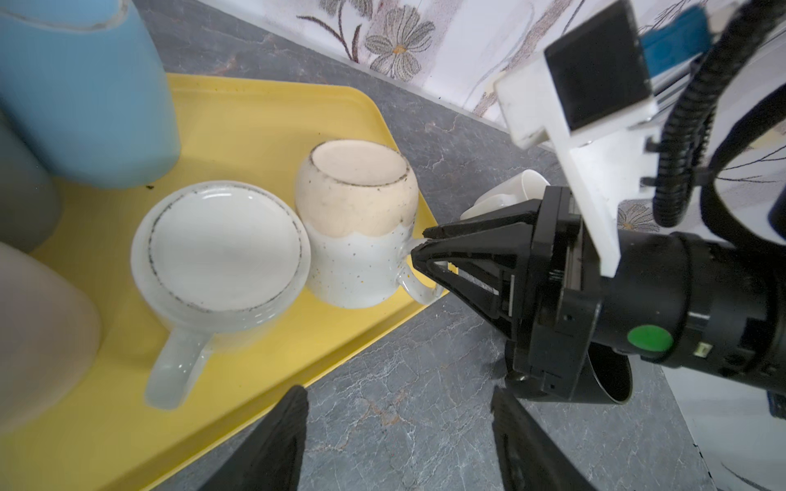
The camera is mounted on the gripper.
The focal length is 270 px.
1. Tapping the yellow tray at pixel column 102, row 442 on its left edge sends it which way, away from the centre or toward the centre of the image?
A. toward the centre
B. away from the centre
A. toward the centre
2. Would the part of the yellow tray at pixel column 102, row 442 be in the half of this photo touching the neighbouring image if the neighbour went on the left?
A. yes
B. no
A. yes
